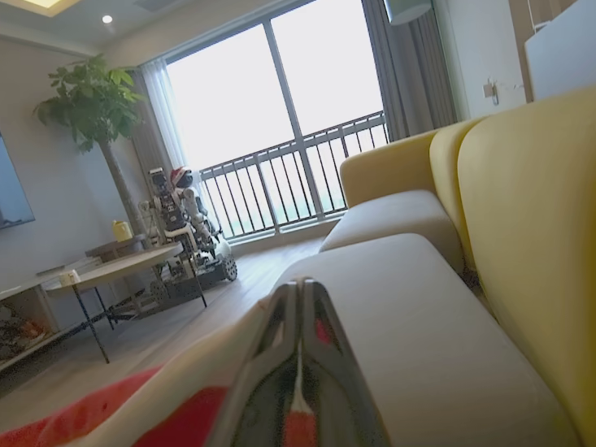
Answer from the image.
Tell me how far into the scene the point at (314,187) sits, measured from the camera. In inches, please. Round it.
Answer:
Close to 164 inches.
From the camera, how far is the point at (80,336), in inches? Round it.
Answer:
About 110 inches.
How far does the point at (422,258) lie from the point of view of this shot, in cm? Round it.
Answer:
Roughly 113 centimeters from the viewpoint.
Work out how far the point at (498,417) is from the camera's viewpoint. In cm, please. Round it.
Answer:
Close to 48 centimeters.
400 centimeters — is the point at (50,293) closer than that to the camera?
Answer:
Yep
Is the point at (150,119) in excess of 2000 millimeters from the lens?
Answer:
Yep
